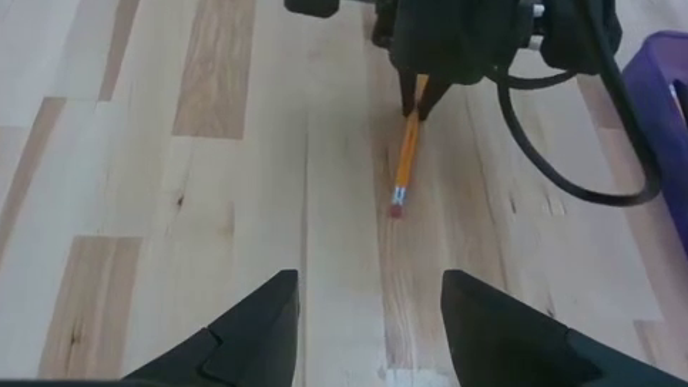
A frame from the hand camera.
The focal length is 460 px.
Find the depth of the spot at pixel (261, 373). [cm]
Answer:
6.9 centimetres
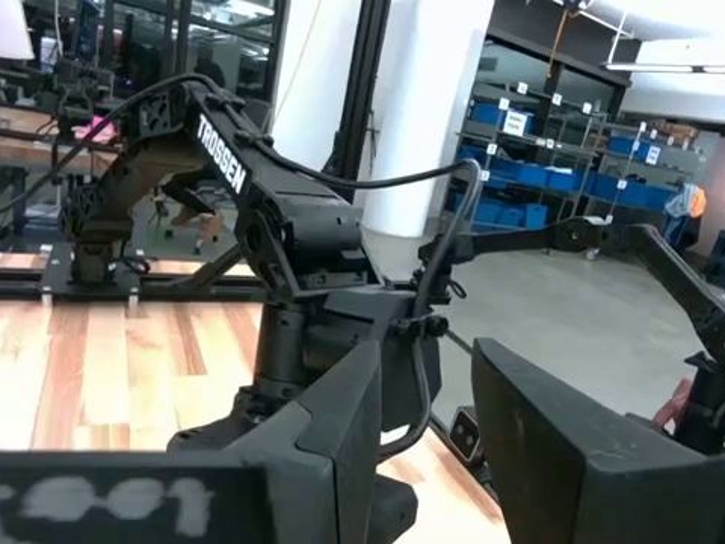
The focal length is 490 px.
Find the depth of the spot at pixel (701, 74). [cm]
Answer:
502.2 centimetres
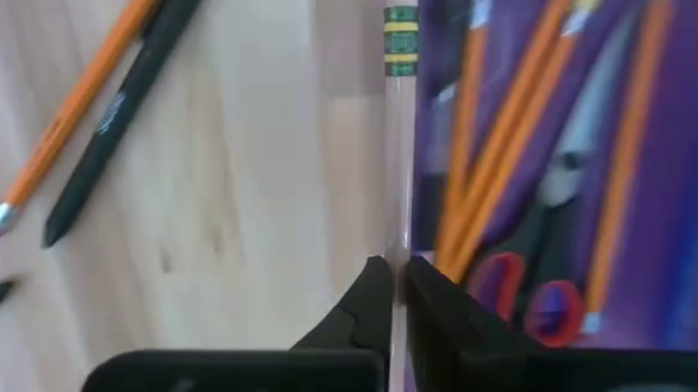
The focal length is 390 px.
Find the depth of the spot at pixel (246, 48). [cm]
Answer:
16.8 centimetres
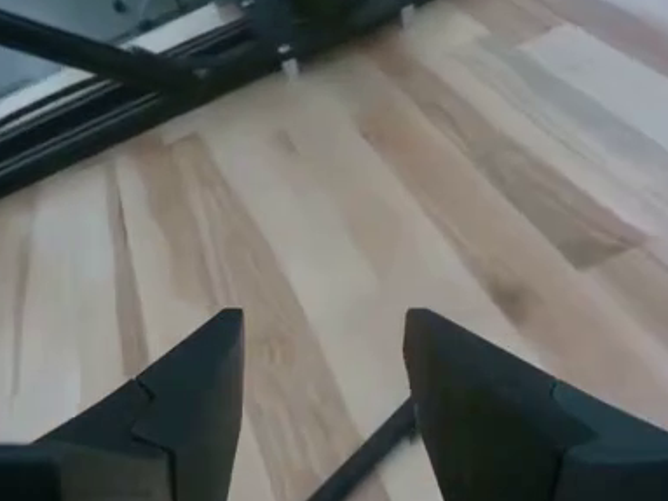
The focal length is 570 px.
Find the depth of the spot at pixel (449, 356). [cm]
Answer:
8.7 centimetres
